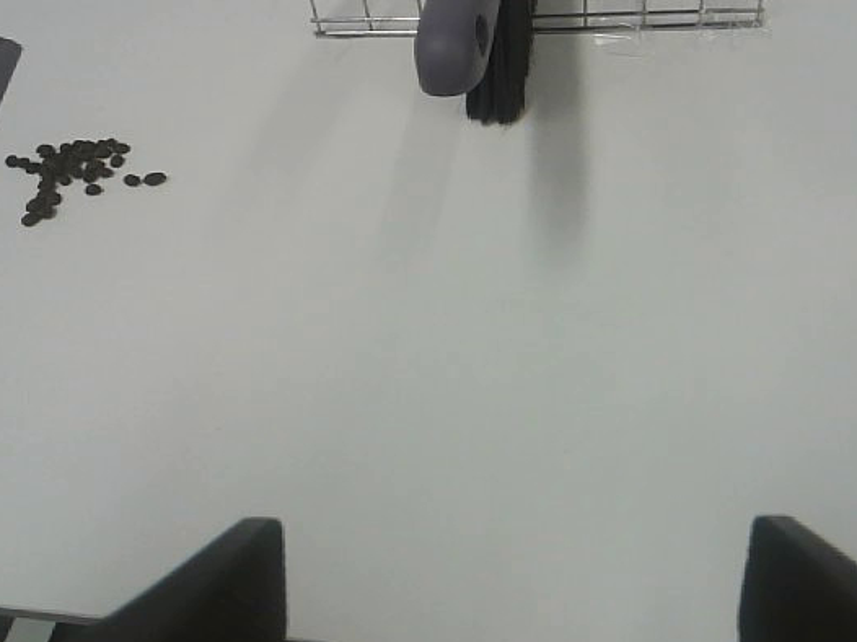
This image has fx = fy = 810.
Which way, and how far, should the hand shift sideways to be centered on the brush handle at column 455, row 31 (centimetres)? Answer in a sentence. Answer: The lateral shift required before the jaws line up with the brush handle at column 455, row 31 is 1.8 centimetres left.
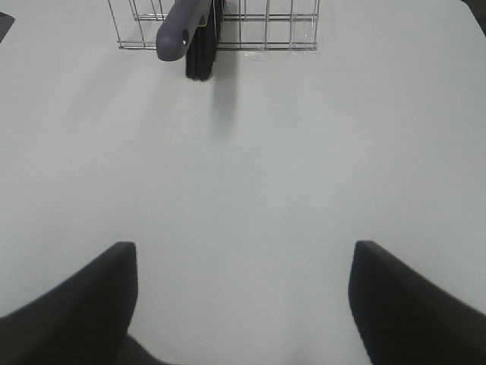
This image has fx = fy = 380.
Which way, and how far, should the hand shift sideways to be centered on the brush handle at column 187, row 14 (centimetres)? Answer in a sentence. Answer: The lateral shift required before the jaws line up with the brush handle at column 187, row 14 is 5.0 centimetres left.
